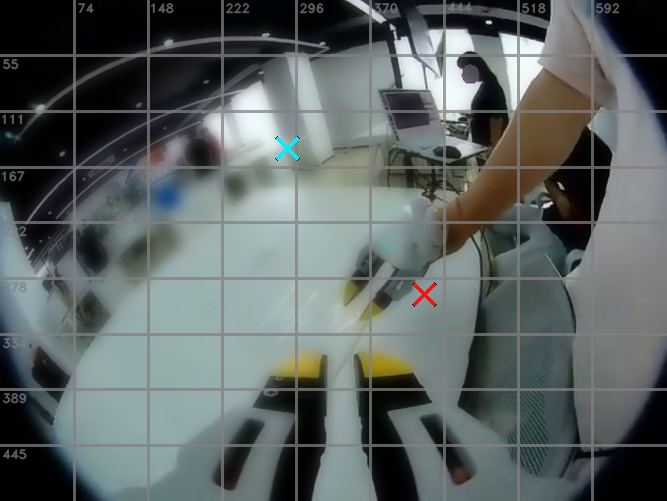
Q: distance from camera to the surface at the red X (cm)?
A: 40.7
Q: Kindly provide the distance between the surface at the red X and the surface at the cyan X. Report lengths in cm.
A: 449.9
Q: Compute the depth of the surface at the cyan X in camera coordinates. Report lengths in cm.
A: 412.6
